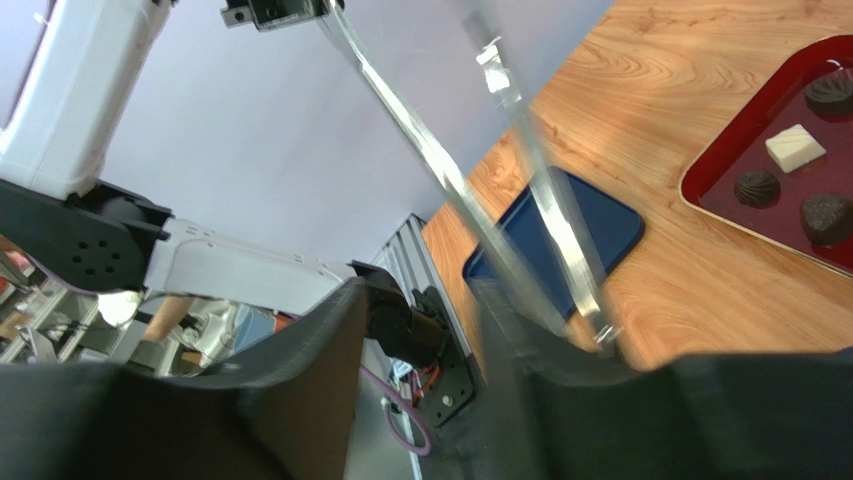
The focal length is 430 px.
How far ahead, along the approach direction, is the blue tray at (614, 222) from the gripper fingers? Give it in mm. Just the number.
207

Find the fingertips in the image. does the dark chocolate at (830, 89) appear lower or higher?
higher

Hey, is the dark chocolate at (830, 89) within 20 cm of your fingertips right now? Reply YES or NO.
NO

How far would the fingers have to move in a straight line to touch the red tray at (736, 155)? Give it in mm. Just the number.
358

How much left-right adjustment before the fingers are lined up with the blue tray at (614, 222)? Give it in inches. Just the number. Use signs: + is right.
7.7

